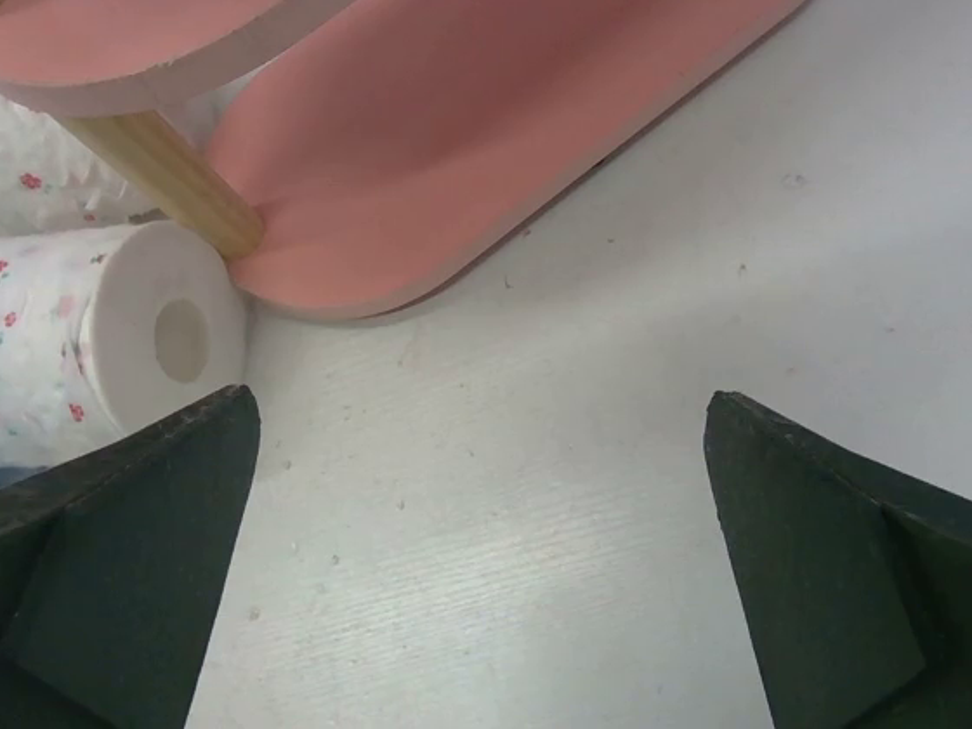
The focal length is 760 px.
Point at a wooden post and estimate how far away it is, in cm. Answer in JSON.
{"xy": [134, 139], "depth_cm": 29.3}
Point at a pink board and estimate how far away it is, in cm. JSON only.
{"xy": [420, 125], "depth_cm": 38.7}
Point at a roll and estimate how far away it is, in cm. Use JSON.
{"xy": [52, 337], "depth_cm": 28.7}
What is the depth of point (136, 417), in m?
0.302
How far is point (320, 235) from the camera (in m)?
0.373
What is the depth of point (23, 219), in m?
0.386
